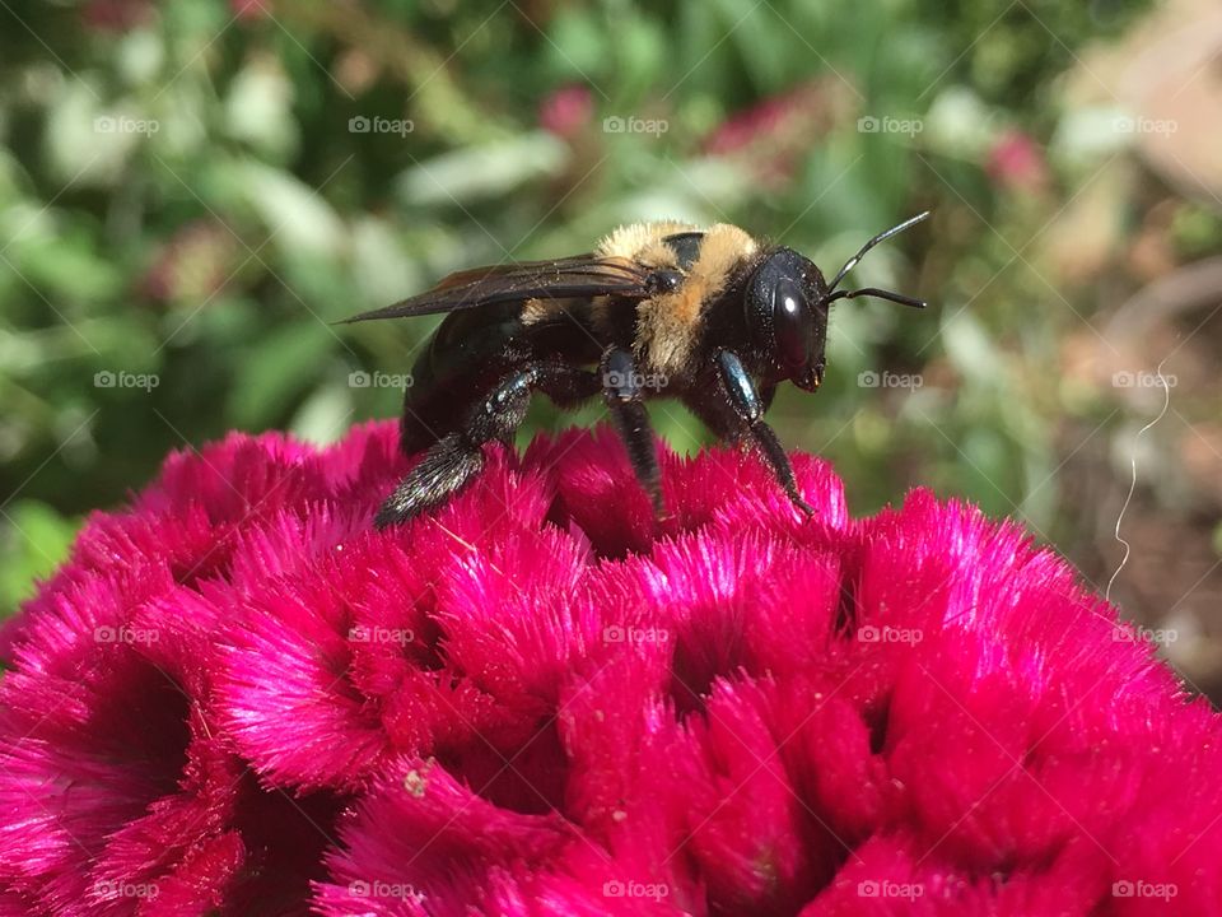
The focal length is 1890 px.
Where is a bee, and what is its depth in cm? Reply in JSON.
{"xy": [616, 349], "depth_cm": 8.4}
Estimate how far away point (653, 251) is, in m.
0.085
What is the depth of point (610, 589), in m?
0.068
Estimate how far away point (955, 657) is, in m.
0.064
